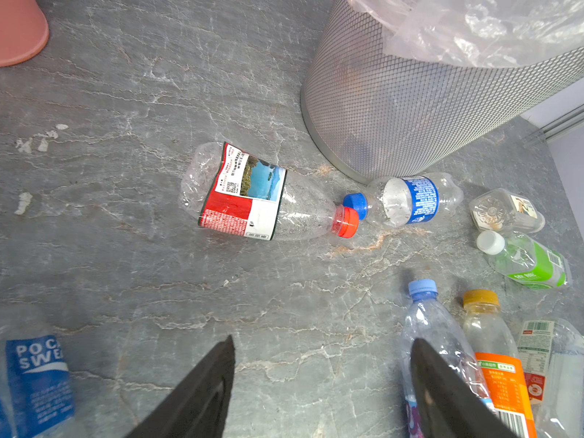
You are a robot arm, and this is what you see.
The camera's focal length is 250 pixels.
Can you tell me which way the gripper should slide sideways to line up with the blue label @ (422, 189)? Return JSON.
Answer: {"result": "right"}
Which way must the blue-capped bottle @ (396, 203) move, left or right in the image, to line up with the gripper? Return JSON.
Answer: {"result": "left"}
